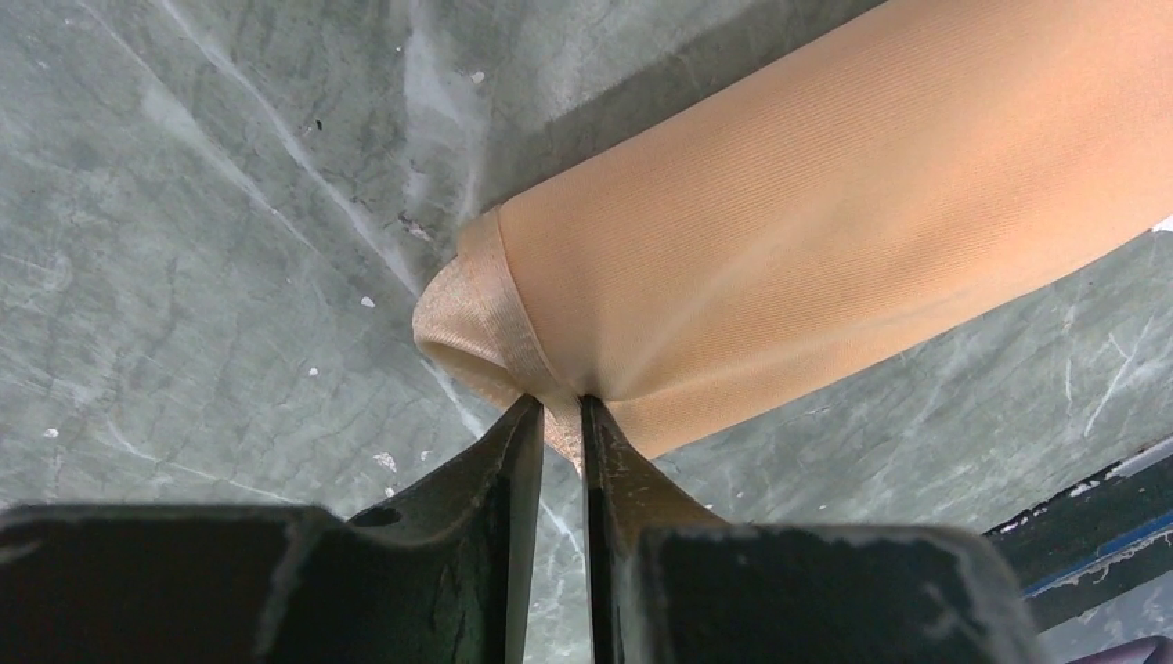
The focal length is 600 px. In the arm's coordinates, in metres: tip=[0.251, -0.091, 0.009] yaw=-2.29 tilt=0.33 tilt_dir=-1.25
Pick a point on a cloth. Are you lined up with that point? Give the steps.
Cloth: pixel (934, 159)
Spot straight below the gripper: (558, 394)
Error right in the picture ≈ 0.065 m
Error up in the picture ≈ 0.066 m
Picture right, in the arm's axes = (cos(yaw), sin(yaw)) = (cos(-2.29), sin(-2.29)) = (-0.659, -0.752)
Picture up, in the arm's axes = (-sin(yaw), cos(yaw)) = (0.752, -0.659)
Move = error right * picture right + error up * picture up = 0.065 * (-0.659, -0.752) + 0.066 * (0.752, -0.659) = (0.007, -0.092) m
New position = tip + move = (0.251, -0.091) + (0.007, -0.092) = (0.258, -0.183) m
Distance to move = sqrt(0.007^2 + (-0.092)^2) = 0.092 m
Lined up (within 0.02 m)? 0.092 >= 0.02, so no
